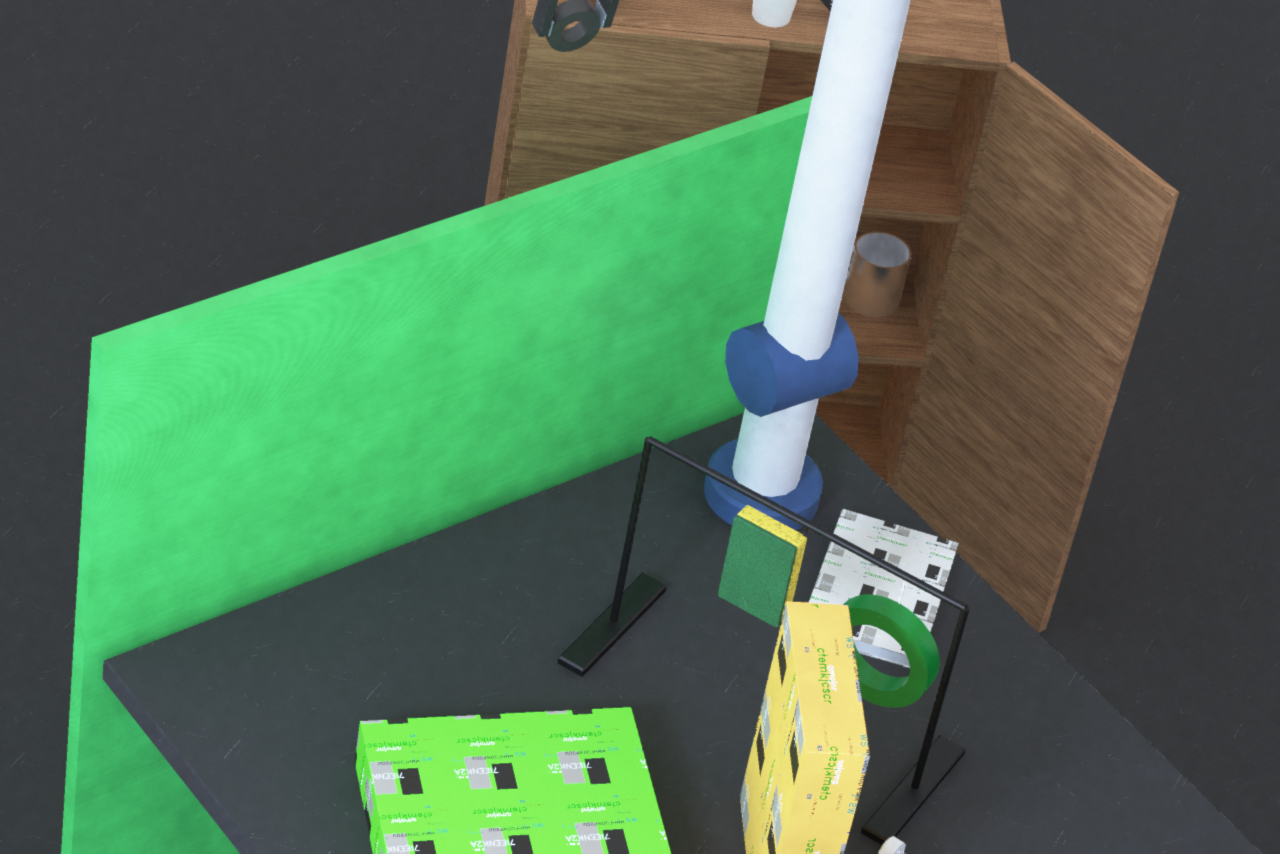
Prompt: distance from camera to the sponge at (761, 565)? A rough figure will do.
Response: I'd say 3.6 m.

Prompt: distance the spot at pixel (459, 205) and the sponge at (761, 565)
A rough figure will do.
Response: Roughly 2.0 m in a straight line.

Prompt: Tell me the distance from the camera to the box at (807, 738). A rough figure will do.
Response: Roughly 3.3 m.

Prompt: Could you work out the distance between the spot at pixel (351, 436) and the box at (807, 738)? A rough figure will do.
Response: It comes to 0.6 m.

Prompt: Need the farther of the spot at pixel (459, 205) and the spot at pixel (25, 604) from the camera.
Response: The spot at pixel (459, 205) is the farther one.

Prompt: What's the depth of the spot at pixel (941, 521) in this frame? A rough figure will do.
Response: Its depth is about 5.0 m.

Prompt: Work out whether the spot at pixel (959, 636) or the spot at pixel (926, 232) is the more distant one.
Response: The spot at pixel (926, 232) is more distant.

